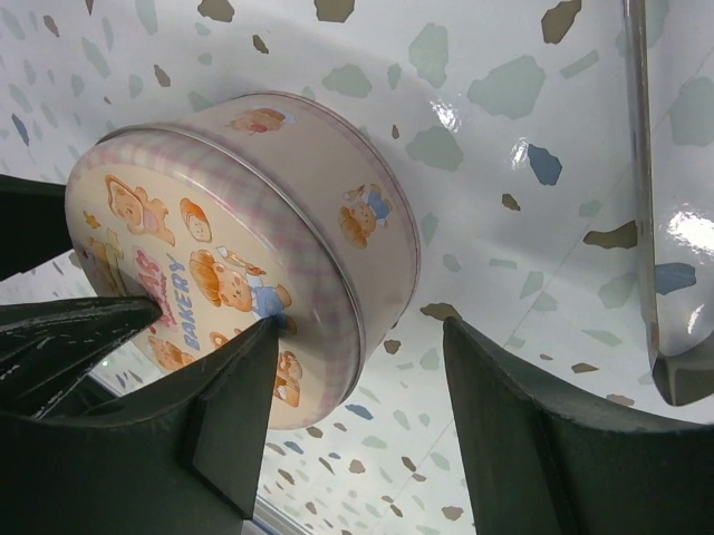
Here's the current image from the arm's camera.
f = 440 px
Which direction, left or right, aligns the end effector with the round tin lid seen at 172,222? Reply in plain English.
=> The round tin lid seen at 172,222 lies to the gripper's left.
How much more forward travel do the fingers need to be level with the round tin lid seen at 172,222? Reply in plain English.
=> In the pointing direction, the distance still to close between the jaws and the round tin lid seen at 172,222 is 2.2 cm.
